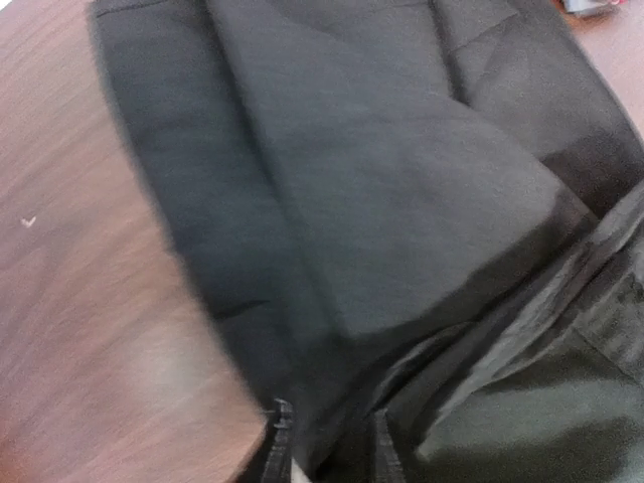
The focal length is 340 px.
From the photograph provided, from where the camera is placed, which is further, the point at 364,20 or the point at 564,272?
the point at 364,20

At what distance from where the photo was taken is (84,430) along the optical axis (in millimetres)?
114

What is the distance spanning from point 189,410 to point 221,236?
0.074m

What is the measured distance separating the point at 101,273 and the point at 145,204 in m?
0.036

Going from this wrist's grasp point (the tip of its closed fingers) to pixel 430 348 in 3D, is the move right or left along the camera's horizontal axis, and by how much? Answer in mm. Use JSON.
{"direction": "right", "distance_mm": 37}

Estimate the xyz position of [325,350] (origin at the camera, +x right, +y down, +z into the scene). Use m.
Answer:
(-0.002, 0.037, 0.124)

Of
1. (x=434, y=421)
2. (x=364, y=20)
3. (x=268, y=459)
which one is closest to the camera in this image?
(x=268, y=459)

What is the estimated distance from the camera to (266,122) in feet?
0.425

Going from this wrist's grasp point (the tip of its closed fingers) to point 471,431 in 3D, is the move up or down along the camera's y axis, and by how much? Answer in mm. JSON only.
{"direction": "down", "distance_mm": 22}

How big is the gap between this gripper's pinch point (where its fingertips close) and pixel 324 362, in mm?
33

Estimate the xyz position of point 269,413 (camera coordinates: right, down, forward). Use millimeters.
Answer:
(-25, 66, 126)

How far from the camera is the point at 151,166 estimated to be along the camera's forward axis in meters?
0.133

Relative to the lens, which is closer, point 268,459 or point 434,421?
point 268,459

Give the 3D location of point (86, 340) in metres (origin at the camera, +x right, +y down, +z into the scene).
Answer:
(-0.109, 0.039, 0.120)

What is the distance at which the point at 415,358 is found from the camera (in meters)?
0.123

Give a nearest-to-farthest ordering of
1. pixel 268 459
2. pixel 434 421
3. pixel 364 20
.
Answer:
1. pixel 268 459
2. pixel 434 421
3. pixel 364 20

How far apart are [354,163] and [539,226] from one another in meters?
0.087

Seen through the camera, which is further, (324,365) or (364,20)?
(364,20)

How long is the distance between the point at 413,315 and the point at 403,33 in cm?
14.7

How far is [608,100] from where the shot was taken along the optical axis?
169 mm

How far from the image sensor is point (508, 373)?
126mm

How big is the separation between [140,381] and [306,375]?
7.2 centimetres

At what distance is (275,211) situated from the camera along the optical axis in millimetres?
129

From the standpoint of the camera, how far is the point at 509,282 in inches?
5.06

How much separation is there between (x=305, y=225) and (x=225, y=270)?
0.118 feet

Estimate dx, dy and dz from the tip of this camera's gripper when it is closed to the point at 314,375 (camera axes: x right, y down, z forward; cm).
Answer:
(-0.7, -0.6, 3.0)

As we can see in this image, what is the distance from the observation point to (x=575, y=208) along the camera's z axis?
135 millimetres
